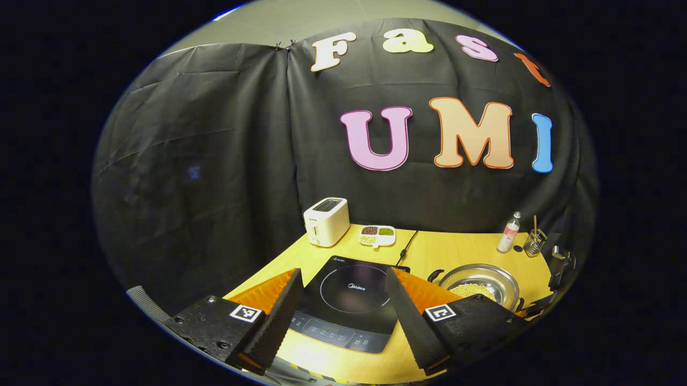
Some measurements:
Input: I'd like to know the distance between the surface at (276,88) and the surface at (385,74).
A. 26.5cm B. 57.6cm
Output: B
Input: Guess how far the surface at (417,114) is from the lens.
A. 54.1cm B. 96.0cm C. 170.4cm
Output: A
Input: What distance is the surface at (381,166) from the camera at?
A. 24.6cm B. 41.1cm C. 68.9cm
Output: C
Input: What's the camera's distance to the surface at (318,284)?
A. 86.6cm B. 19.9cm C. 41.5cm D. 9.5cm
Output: C
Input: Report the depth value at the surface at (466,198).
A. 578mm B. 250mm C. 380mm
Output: A
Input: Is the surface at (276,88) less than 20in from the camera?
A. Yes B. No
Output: B
